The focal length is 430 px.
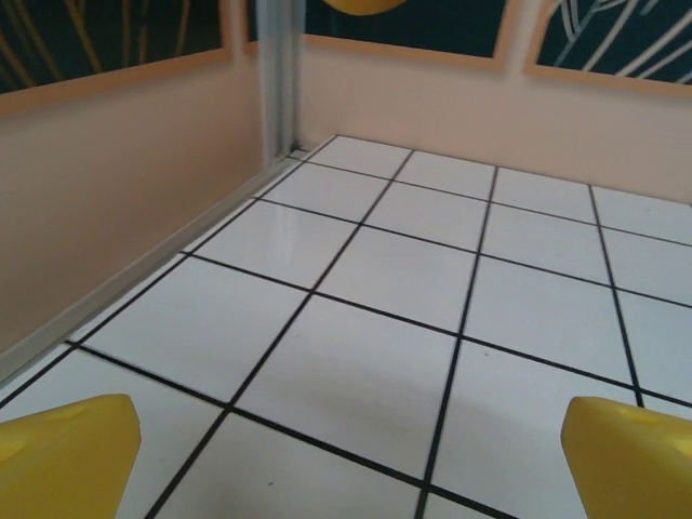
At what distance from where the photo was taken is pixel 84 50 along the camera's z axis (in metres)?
0.291

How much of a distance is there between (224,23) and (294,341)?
1.110 feet

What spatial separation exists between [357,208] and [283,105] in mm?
218

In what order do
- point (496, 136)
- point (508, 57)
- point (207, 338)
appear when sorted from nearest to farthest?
point (207, 338)
point (508, 57)
point (496, 136)

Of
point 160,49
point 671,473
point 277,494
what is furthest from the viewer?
point 160,49

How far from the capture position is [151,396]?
0.704 feet

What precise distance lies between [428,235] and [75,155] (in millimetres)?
274

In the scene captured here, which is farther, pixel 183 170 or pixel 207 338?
pixel 183 170

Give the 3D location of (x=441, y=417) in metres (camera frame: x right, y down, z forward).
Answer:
(0.049, 0.079, 0.215)

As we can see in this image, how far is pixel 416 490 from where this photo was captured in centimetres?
18.4

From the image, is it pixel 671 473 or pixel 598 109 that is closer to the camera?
pixel 671 473

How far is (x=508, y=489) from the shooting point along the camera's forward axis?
18.7 centimetres

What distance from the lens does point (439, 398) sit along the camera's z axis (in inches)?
8.84

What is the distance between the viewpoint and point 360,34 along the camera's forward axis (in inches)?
18.83

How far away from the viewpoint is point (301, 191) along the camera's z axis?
0.411 metres

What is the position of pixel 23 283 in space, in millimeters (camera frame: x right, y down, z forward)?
(-214, 15, 282)

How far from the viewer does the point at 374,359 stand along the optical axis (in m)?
0.244

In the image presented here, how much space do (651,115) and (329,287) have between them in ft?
1.230

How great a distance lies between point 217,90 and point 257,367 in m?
0.314

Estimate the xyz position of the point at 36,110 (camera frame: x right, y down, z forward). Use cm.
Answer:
(-19.6, -9.6, 26.9)

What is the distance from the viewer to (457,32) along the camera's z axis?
0.444 m

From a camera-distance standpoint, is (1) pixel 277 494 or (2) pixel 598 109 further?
(2) pixel 598 109

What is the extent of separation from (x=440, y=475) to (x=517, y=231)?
0.805 ft
